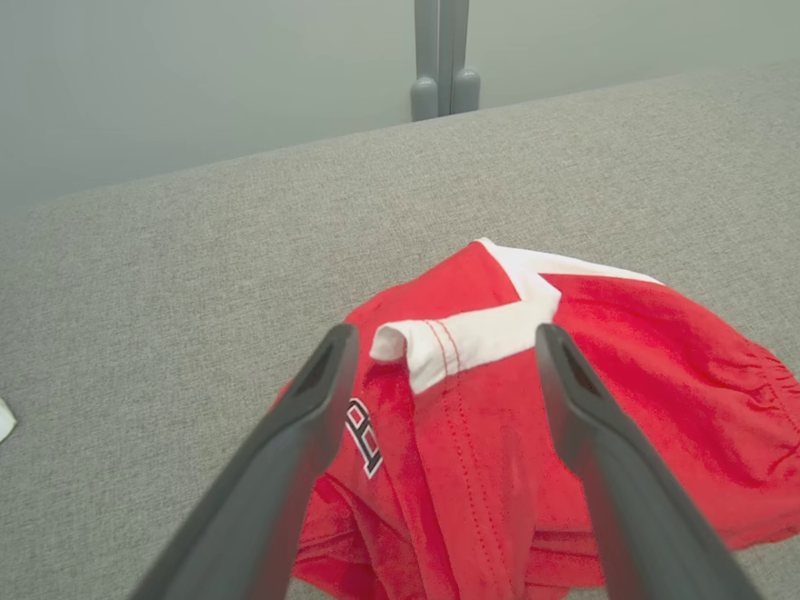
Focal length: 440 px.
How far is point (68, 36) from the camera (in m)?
0.451
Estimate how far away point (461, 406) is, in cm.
14.3
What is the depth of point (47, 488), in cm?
20.4
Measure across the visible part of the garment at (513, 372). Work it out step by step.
Real span ≈ 15.4 cm
Opposite edges: (467, 246), (592, 585)
Span in pixels = √((592 − 467)² + (585 − 246)²) = 361 px
